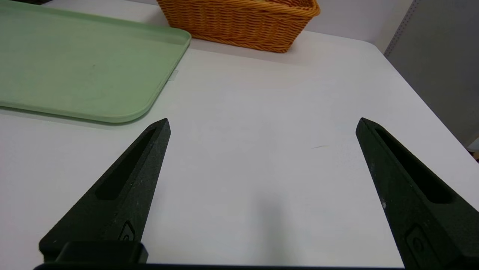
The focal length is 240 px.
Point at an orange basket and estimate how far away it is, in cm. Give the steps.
Pixel: (260, 24)
Edge pixels: (171, 26), (304, 26)
Size in the image = 304 - 171 = 133 px
Physical size ≈ 23.9 cm
Depth = focal length · physical size / size in the image = 240 · 23.9 / 133 = 43.1 cm
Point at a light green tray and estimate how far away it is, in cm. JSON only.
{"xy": [88, 64], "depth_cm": 32.4}
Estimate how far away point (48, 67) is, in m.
0.30
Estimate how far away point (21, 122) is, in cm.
23.6
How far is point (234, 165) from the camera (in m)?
0.24
